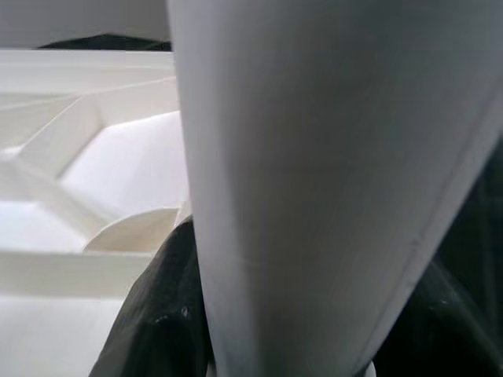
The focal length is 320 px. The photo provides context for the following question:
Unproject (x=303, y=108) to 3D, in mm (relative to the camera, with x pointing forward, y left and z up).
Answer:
(46, -7, 11)

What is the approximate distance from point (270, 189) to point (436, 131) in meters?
0.026

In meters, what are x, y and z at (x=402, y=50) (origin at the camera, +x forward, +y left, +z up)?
(0.042, -0.020, 0.018)

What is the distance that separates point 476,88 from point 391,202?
20 millimetres

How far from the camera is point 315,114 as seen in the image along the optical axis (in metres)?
0.046

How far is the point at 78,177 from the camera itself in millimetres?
250

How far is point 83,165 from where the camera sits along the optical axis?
10.53 inches

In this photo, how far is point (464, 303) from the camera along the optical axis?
58mm

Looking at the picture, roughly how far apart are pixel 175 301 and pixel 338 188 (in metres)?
0.034

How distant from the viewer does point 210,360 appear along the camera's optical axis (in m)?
0.063

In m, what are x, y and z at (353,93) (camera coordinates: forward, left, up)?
(0.044, -0.014, 0.012)

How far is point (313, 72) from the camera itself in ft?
0.143

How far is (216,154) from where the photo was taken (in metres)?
0.054

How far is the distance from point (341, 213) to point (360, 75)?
2.2cm

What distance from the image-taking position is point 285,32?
42 millimetres

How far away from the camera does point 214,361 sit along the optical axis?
63mm
